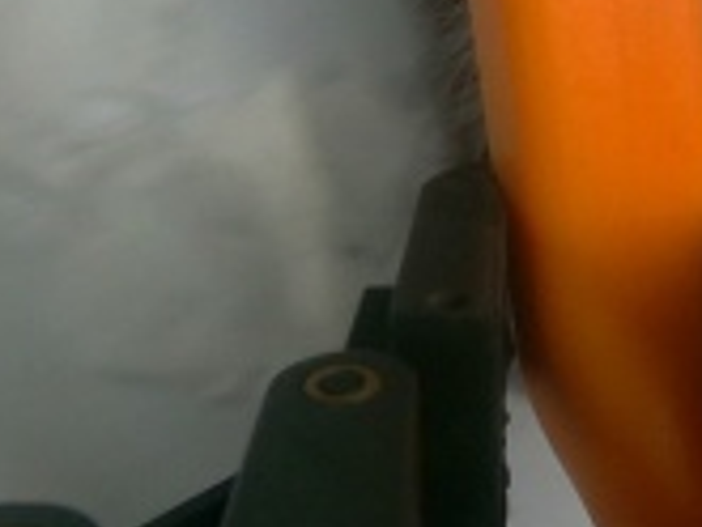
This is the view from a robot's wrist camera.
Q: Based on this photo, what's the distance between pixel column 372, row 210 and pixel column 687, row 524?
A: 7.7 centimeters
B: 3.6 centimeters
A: A
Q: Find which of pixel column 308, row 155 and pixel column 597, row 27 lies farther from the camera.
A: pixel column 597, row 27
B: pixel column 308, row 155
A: B
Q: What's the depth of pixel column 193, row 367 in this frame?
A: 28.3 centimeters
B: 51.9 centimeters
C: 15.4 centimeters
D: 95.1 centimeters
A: C
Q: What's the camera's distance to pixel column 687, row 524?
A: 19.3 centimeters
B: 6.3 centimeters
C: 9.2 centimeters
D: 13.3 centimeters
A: C
